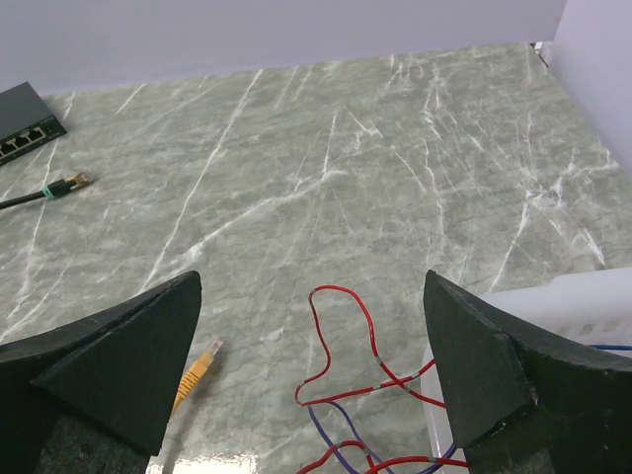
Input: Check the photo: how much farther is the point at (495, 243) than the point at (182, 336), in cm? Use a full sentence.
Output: The point at (495, 243) is more remote from the camera than the point at (182, 336) by 16.6 cm.
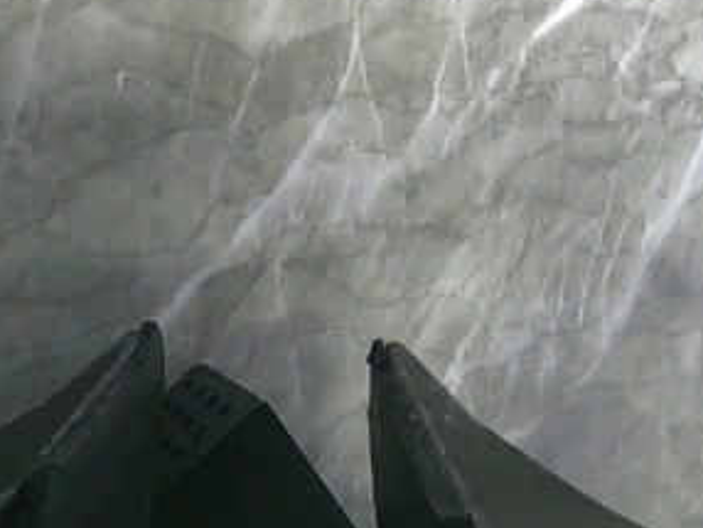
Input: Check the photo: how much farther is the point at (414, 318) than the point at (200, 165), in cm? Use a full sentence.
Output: The point at (414, 318) is more remote from the camera than the point at (200, 165) by 2.8 cm.
